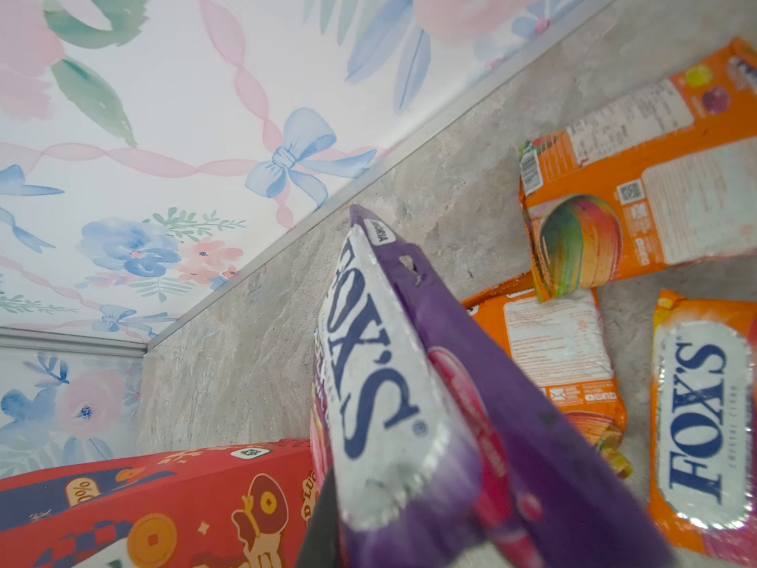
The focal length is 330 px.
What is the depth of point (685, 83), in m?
0.209
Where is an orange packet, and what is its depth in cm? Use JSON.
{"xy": [708, 166], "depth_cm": 18.6}
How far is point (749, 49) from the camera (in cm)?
20.1
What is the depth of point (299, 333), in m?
0.445
